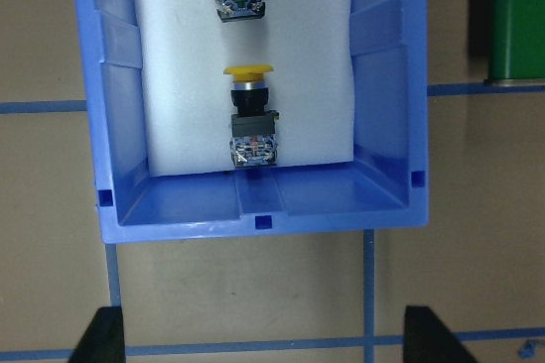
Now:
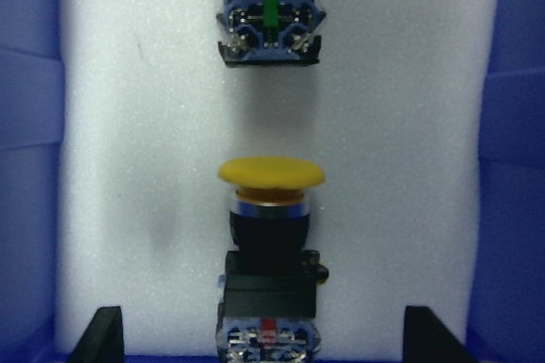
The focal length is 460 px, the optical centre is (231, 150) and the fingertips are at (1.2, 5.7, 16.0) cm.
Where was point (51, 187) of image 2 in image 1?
[140, 92]
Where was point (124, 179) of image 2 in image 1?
[176, 84]
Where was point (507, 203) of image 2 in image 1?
[363, 75]
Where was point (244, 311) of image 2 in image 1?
[242, 134]
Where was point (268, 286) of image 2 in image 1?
[252, 121]
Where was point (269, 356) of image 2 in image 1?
[255, 154]
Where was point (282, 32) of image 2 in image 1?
[246, 2]
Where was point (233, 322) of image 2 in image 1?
[238, 140]
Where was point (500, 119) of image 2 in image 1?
[358, 34]
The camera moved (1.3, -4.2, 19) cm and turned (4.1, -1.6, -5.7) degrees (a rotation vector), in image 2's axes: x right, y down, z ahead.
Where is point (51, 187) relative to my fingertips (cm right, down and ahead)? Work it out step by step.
Same point in image 1: (140, 92)
Lens distortion: small
Without the rotation = (140, 92) rotated by (-4.1, 1.6, 5.7) degrees = (158, 117)
Shift in x = 158 − 51 = 107 px
Pixels from centre = 158 − 231 = -73 px
Depth = (focal length × move right − pixels from centre × move ahead) ÷ shift = (460 × 1.3 − (-73) × 19) ÷ 107 = (598 − (-1387)) ÷ 107 = 1985 ÷ 107 = 18.6 cm
Right of the camera = (x − centre x) × depth ÷ focal length = (51 − 231) × 18.6 ÷ 460 = -7.3 cm
Down from the camera = (y − centre y) × depth ÷ focal length = (187 − 150) × 18.6 ÷ 460 = 1.5 cm
From the fingertips = (right, down, depth) − fingertips = (-7.3, 1.5, 18.6) − (1.2, 5.7, 16.0) = (-8.5, -4.2, 2.6) cm
Between the fingers? no
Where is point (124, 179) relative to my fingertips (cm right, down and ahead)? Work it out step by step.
Same point in image 1: (176, 84)
Lens distortion: small
Without the rotation = (176, 84) rotated by (-4.1, 1.6, 5.7) degrees = (194, 113)
Shift in x = 194 − 124 = 70 px
Pixels from centre = 194 − 231 = -37 px
Depth = (focal length × move right − pixels from centre × move ahead) ÷ shift = (460 × 1.3 − (-37) × 19) ÷ 70 = (598 − (-703)) ÷ 70 = 1301 ÷ 70 = 18.6 cm
Right of the camera = (x − centre x) × depth ÷ focal length = (124 − 231) × 18.6 ÷ 460 = -4.3 cm
Down from the camera = (y − centre y) × depth ÷ focal length = (179 − 150) × 18.6 ÷ 460 = 1.2 cm
From the fingertips = (right, down, depth) − fingertips = (-4.3, 1.2, 18.6) − (1.2, 5.7, 16.0) = (-5.5, -4.5, 2.6) cm
Between the fingers? no
